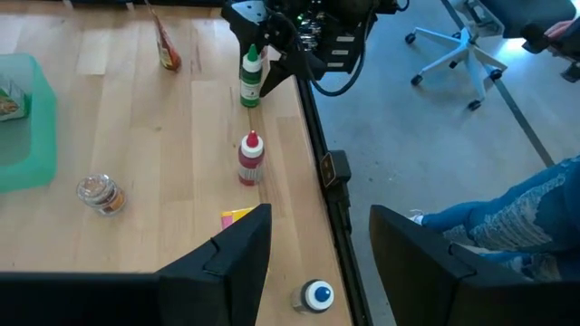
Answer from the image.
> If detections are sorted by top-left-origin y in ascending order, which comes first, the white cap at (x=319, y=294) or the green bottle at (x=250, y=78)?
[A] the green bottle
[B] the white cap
[A] the green bottle
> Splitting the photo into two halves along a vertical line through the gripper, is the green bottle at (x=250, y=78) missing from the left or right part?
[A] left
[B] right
[B] right
